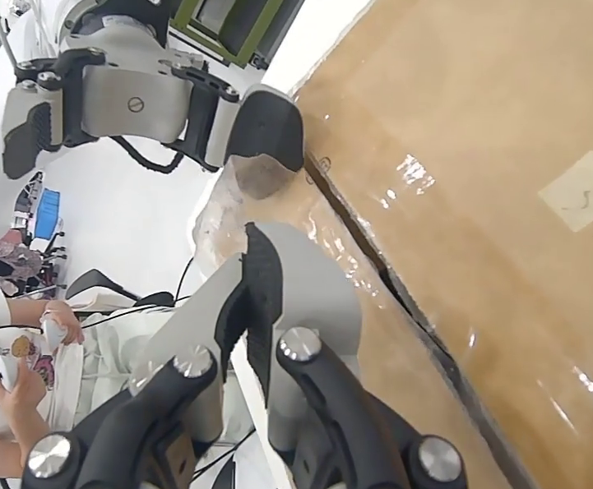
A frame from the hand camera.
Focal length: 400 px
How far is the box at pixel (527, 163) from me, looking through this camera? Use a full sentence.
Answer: The box at pixel (527, 163) is at a depth of 5.6 in.
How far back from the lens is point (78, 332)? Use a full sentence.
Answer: The scene depth at point (78, 332) is 35.7 in.
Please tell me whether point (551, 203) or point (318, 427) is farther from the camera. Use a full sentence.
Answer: Comparing point (551, 203) with point (318, 427), the object at greater depth is point (551, 203).
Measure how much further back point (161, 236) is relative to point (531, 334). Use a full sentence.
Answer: Relative to point (531, 334), point (161, 236) is further back by 84.3 in.
